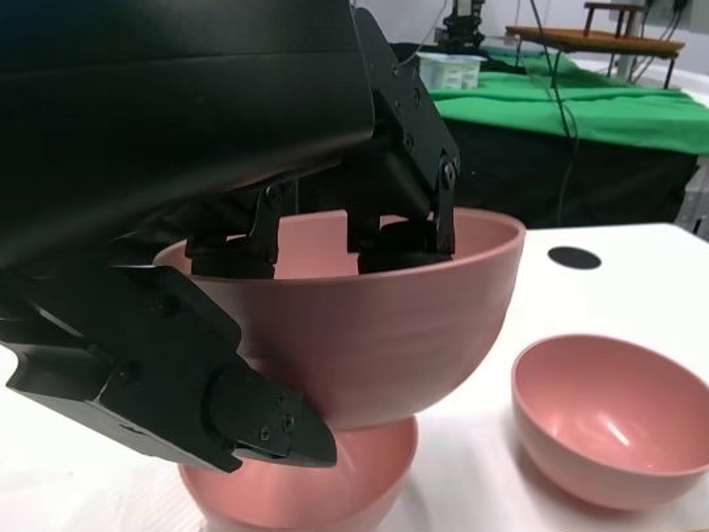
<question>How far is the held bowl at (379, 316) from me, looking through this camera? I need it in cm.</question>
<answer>~12.7 cm</answer>
